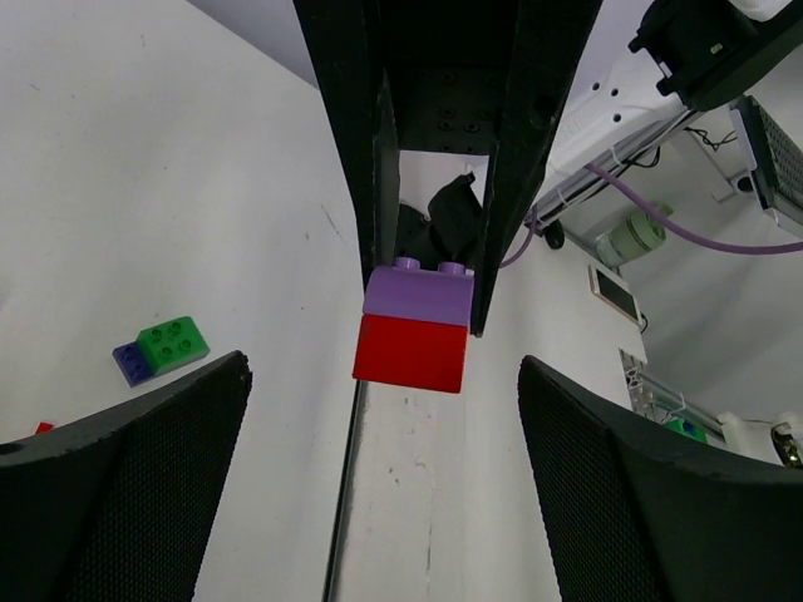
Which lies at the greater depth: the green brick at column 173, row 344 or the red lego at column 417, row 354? The green brick.
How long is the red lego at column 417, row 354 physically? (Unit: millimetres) 31 millimetres.
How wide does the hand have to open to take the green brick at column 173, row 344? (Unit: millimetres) 43 millimetres.
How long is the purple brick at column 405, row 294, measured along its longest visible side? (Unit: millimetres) 32 millimetres.
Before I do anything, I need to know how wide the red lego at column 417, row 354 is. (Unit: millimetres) 19 millimetres.
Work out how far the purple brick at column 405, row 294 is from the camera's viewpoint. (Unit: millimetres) 148 millimetres.
